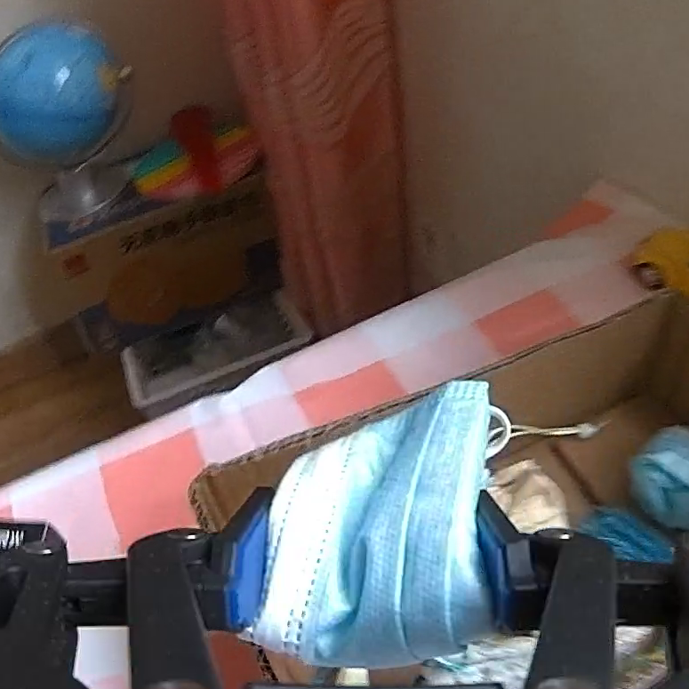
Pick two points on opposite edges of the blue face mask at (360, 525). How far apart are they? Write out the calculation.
Physical size ≈ 4.1 cm
Edges: (269, 527), (475, 523)
Size in the image = √((475 - 269)² + (527 - 523)²) = 206 px
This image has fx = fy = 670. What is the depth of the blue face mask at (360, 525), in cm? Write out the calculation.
Depth = focal length · physical size / size in the image = 670 · 4.1 / 206 = 13.3 cm
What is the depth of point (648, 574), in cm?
9.3
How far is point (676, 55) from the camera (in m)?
0.380
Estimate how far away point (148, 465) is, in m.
0.325
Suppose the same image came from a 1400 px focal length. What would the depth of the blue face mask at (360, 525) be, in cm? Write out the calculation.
Depth = focal length · physical size / size in the image = 1400 · 4.1 / 206 = 27.9 cm
